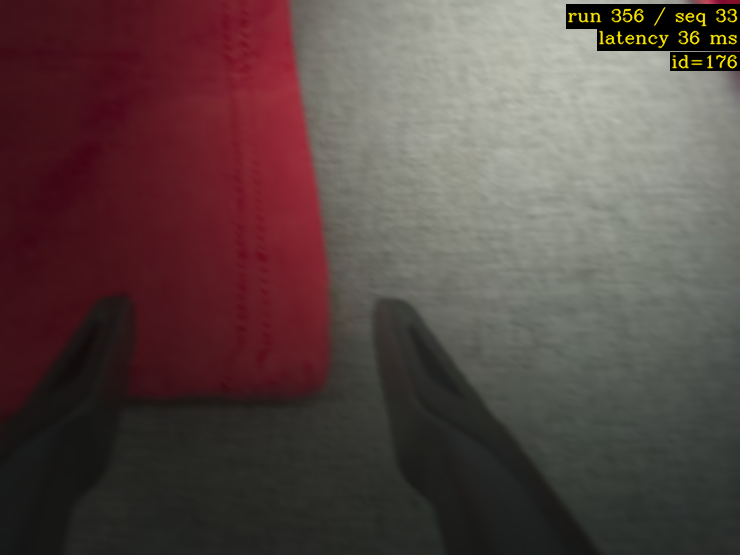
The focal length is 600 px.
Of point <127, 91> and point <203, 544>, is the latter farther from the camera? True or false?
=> false
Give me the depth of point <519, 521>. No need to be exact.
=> 3 inches
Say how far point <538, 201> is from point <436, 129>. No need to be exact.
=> 1 inch
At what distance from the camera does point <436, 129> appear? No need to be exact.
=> 6 inches
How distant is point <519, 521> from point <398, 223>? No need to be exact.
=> 3 inches
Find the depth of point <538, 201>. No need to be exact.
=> 5 inches
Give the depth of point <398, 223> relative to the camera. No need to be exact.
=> 5 inches
